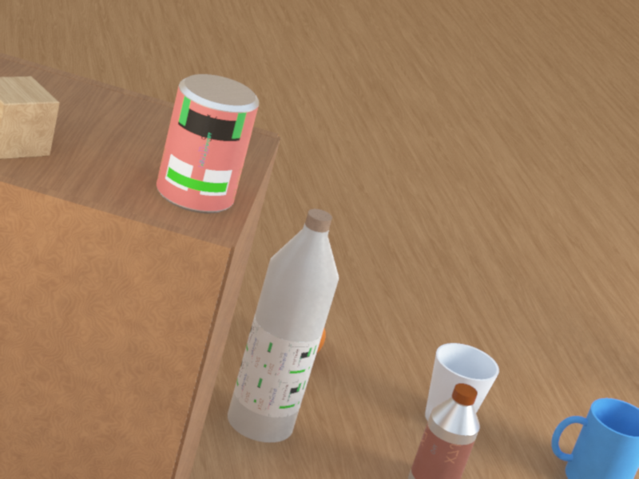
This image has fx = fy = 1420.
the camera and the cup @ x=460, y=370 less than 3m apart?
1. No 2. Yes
2

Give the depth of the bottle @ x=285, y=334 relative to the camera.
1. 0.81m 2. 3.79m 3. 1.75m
3

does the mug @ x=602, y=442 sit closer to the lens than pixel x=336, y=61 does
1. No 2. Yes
2

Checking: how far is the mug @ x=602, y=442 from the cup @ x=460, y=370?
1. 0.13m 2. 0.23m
2

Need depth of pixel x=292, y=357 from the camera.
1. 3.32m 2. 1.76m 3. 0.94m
2

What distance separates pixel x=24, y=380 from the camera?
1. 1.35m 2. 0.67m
1

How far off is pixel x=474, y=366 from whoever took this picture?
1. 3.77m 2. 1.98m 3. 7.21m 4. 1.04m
2

